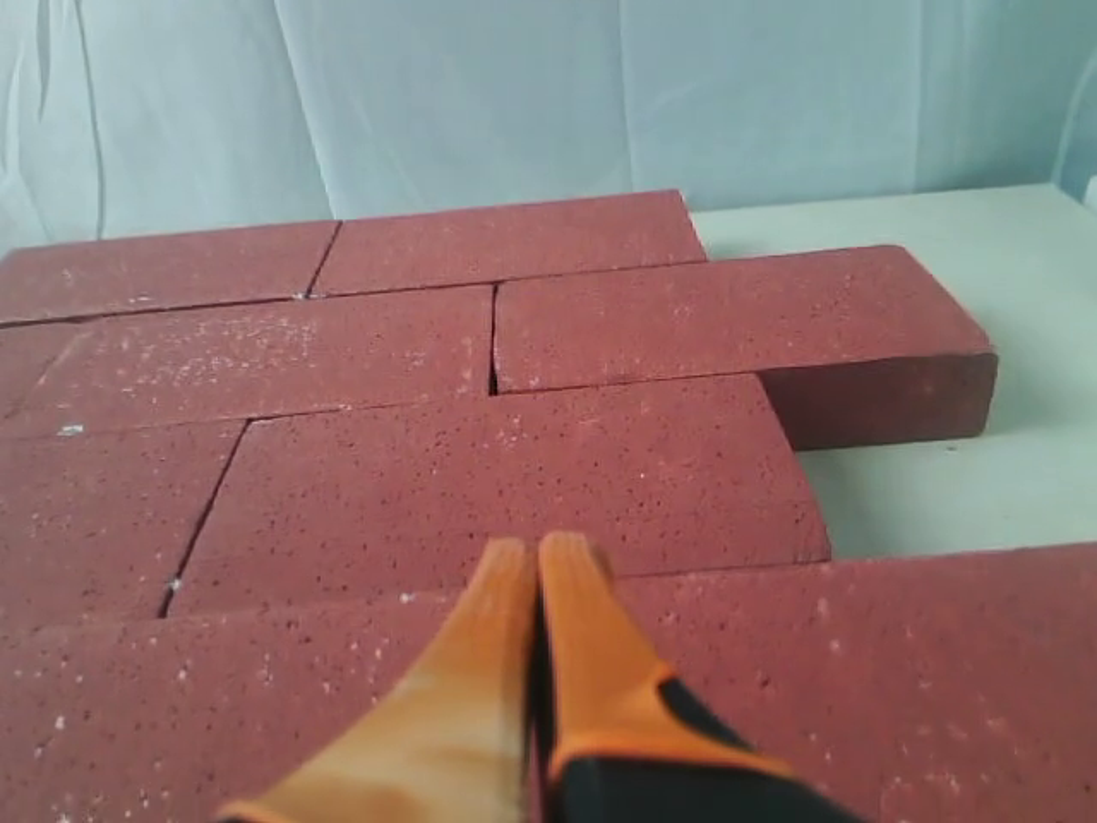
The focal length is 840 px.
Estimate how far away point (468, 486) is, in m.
0.338
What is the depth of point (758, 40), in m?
0.627
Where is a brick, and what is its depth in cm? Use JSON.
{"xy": [866, 352], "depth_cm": 39.3}
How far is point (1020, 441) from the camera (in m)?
0.407
